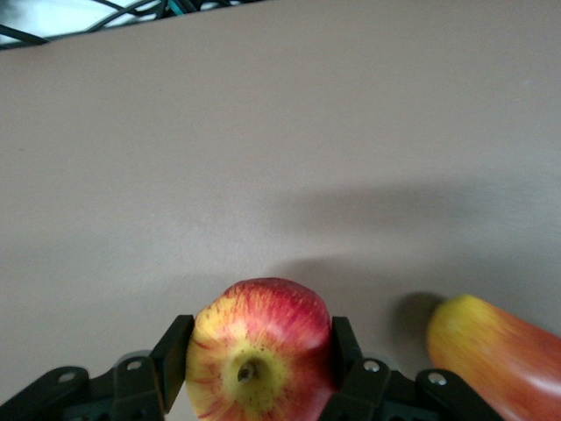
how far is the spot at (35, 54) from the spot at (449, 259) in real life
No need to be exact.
344 millimetres
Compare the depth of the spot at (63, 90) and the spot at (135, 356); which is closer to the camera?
The spot at (135, 356)
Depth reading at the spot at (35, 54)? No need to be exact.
263 millimetres
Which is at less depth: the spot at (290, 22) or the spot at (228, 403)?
The spot at (228, 403)
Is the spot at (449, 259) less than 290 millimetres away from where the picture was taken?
Yes
